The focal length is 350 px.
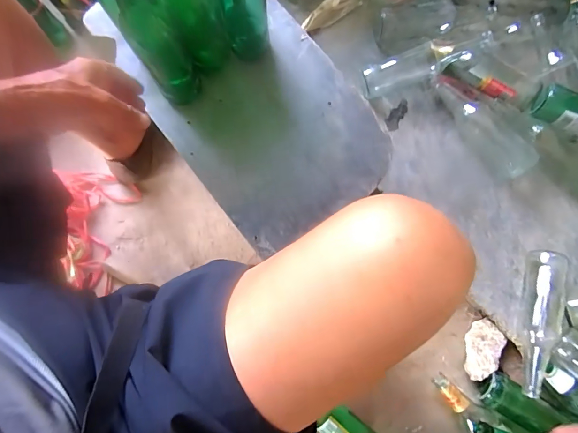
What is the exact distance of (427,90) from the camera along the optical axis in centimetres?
78.5

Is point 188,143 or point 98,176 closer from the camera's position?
point 188,143

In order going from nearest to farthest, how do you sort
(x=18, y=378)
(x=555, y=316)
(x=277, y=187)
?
(x=18, y=378) → (x=277, y=187) → (x=555, y=316)

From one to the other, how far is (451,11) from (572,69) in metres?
0.281

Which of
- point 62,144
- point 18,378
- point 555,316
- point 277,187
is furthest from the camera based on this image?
point 62,144

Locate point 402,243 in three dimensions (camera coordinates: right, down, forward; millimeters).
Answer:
(72, 17, 219)

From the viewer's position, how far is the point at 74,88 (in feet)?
1.193

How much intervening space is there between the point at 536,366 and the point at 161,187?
816 mm

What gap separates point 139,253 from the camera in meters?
0.733

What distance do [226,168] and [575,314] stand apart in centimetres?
71.1

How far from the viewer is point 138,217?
75.2cm

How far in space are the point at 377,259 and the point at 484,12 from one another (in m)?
0.800

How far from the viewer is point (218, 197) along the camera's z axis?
1.796 feet

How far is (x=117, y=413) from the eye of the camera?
0.931ft

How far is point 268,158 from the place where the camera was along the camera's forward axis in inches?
22.14

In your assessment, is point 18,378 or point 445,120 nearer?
point 18,378

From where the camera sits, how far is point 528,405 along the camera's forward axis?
0.628 m

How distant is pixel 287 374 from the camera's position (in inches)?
9.39

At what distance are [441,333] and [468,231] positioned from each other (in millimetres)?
222

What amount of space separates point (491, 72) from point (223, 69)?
58.8 centimetres

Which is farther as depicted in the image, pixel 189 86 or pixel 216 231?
pixel 216 231

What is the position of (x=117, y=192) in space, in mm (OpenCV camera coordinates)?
(-375, -52, 761)

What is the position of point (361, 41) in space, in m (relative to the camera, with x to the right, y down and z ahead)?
(0.164, -0.396, 0.786)
